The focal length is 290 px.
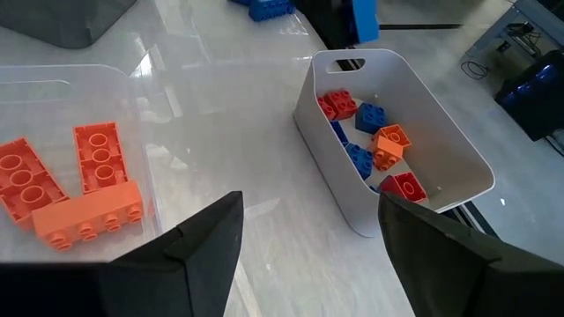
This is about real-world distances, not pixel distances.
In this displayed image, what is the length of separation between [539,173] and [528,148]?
21.6 centimetres

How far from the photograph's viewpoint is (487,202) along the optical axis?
1614 millimetres

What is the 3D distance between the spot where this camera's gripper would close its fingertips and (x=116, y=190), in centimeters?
15.9

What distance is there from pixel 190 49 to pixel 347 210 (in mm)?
275

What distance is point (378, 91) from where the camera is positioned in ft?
1.257

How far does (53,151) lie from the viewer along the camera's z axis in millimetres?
247

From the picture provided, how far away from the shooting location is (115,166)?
0.745 feet

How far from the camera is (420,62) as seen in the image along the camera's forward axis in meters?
2.226

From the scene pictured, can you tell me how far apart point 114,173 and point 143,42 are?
0.665 ft

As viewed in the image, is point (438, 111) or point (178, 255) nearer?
point (178, 255)

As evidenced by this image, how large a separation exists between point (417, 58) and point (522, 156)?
1016mm

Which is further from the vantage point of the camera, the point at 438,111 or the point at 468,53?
the point at 468,53

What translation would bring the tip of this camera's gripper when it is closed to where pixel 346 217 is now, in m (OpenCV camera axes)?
(0.056, 0.043, 0.186)

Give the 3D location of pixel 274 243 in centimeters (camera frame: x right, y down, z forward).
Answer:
(-0.7, 7.8, 26.4)

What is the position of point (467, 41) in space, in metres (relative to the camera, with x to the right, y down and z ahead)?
(1.763, -1.109, 2.700)

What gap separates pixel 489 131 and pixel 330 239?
2257 millimetres

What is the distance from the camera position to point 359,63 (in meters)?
0.408

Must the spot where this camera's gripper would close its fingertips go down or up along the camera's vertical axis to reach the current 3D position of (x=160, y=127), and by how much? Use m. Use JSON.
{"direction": "up", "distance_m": 0.050}

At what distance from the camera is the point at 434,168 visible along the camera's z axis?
337 millimetres

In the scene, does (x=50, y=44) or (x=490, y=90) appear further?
(x=490, y=90)

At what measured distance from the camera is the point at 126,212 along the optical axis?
20.6 centimetres

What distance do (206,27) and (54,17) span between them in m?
0.175

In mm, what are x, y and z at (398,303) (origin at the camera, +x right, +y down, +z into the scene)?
(110, 137, 269)

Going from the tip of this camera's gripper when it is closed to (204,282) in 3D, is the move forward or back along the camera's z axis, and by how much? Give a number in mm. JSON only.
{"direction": "back", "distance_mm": 41}

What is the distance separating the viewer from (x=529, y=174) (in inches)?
74.17

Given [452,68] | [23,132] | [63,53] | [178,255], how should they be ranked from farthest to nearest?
1. [452,68]
2. [63,53]
3. [23,132]
4. [178,255]

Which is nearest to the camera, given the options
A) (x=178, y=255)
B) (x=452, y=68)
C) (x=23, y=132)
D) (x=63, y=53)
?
(x=178, y=255)
